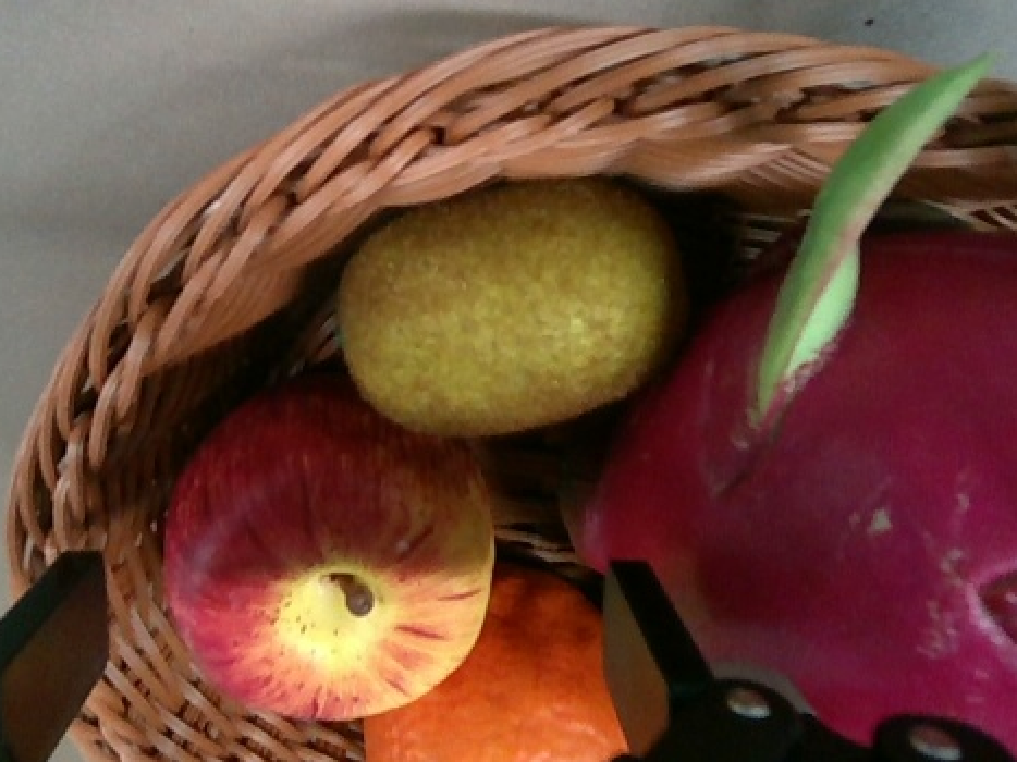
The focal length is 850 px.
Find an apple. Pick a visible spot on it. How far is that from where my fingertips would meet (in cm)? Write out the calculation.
Where the fingertips would meet: at (356, 607), depth: about 16.4 cm
Apple: at (327, 530), depth: about 16.0 cm
Forward = object depth - fingertip depth = 16.0 - 16.4 = -0.4 cm
Right of the fingertips: about -0.5 cm
Down from the fingertips: about -1.6 cm
Total distance = sqrt(forward^2 + right^2 + down^2) = sqrt((-0.4)^2 + (-0.5)^2 + (-1.6)^2) = 1.7 cm
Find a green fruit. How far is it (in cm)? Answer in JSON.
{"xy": [506, 310], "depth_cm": 14.3}
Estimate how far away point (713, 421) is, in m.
0.139
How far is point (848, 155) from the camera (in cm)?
11.4
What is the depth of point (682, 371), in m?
0.150
